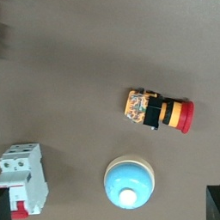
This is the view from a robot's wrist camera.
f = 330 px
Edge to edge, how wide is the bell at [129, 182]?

About 0.062 m

